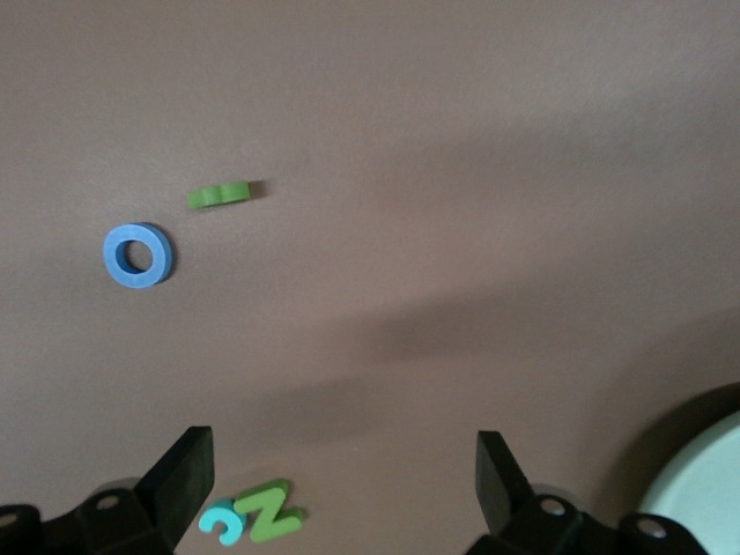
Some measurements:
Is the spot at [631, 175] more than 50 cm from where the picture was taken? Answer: nope
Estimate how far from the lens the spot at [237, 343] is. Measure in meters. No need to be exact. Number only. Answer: 0.24
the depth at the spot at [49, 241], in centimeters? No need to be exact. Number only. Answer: 24
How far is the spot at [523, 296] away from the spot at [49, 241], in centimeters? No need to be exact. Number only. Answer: 25
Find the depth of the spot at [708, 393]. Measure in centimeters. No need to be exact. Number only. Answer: 24
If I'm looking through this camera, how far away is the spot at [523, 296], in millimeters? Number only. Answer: 233
